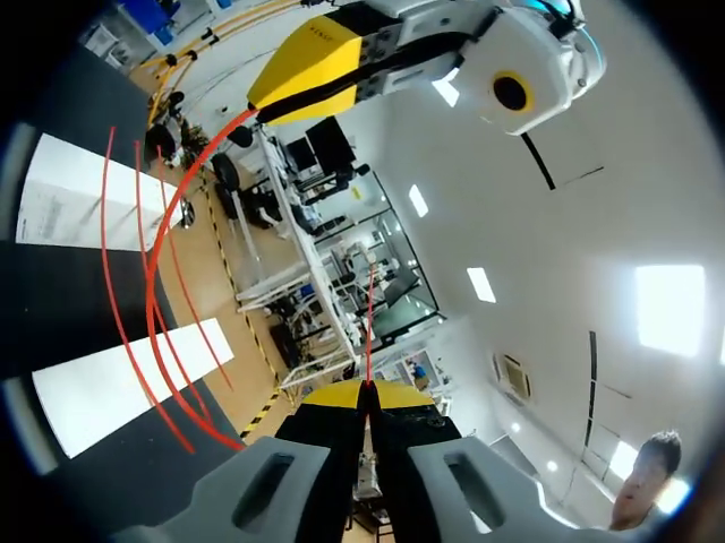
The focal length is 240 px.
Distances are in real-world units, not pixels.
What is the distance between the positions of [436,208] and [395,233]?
201.8cm

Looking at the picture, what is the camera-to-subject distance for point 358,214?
571.7 cm

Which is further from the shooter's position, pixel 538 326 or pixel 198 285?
pixel 538 326

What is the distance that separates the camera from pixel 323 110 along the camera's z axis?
94 mm

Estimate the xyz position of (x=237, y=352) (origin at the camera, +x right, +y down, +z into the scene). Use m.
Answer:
(-0.951, 0.548, 1.484)

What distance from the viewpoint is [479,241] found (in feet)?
9.76

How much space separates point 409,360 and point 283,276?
11.055 feet

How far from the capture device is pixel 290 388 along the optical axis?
1.94m

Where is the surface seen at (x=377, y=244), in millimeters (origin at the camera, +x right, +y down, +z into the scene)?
(223, -782, 5813)

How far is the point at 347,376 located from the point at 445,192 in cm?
284.2

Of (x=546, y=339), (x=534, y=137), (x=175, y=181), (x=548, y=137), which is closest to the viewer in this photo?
(x=548, y=137)

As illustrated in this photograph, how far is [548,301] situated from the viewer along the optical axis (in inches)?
76.24

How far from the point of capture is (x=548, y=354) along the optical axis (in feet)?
7.00

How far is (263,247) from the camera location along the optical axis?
293.6cm

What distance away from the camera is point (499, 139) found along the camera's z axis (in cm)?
167.5

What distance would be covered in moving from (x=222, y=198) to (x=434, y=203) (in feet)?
10.65

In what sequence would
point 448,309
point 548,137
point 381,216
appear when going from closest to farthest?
point 548,137, point 448,309, point 381,216

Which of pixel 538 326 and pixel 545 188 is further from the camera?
pixel 538 326

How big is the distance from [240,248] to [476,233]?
290.1 cm

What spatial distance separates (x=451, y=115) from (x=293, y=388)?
10.834ft

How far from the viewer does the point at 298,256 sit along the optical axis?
14.282 ft

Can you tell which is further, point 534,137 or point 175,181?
point 175,181

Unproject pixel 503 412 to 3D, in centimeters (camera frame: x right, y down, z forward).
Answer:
(282.0, 283.6, 381.9)
